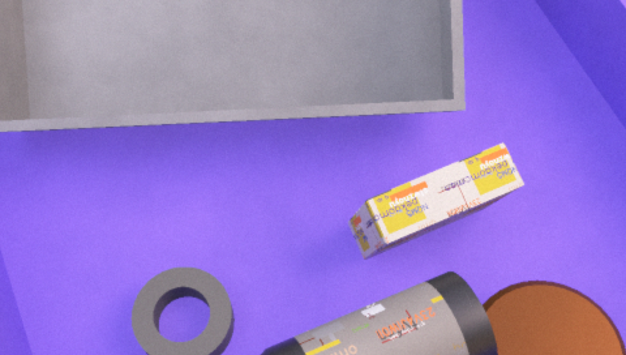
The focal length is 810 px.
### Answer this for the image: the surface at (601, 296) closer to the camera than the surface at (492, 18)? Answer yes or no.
yes

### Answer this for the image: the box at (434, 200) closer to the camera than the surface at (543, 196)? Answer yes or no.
yes

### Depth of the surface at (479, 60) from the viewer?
0.549 m

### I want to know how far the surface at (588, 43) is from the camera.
0.529 m

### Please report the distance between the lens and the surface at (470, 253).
0.489 m

